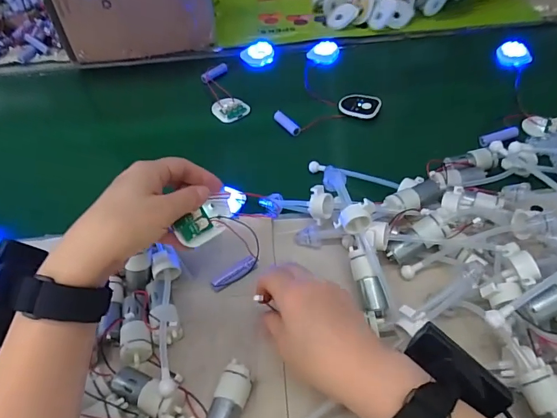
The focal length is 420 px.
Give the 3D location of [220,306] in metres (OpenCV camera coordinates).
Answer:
(-0.058, 0.097, 0.412)

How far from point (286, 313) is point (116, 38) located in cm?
63.0

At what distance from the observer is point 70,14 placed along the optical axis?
685 mm

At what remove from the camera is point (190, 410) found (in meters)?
0.34

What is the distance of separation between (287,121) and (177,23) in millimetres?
299

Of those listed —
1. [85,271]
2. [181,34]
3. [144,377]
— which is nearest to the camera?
[85,271]

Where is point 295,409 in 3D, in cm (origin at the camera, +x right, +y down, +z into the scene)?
(1.4, 16.4, 34.1)

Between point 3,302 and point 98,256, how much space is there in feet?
0.23

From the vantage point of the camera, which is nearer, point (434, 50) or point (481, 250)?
point (481, 250)

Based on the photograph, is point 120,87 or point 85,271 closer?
point 85,271

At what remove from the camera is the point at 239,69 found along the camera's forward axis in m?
0.76

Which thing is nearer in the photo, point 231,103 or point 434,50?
point 231,103

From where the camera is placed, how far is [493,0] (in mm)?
845

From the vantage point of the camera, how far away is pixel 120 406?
33.3 cm

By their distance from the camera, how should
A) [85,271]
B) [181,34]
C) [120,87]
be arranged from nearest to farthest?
[85,271]
[181,34]
[120,87]

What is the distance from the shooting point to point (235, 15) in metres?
0.91

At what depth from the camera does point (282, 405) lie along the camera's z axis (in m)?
0.34

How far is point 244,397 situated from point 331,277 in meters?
0.15

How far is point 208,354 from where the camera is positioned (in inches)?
14.97

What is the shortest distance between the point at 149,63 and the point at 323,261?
0.55 m

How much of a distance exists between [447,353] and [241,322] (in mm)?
187

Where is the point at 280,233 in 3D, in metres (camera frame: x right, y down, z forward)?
(0.002, 0.026, 0.453)

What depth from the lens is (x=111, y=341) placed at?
380 mm
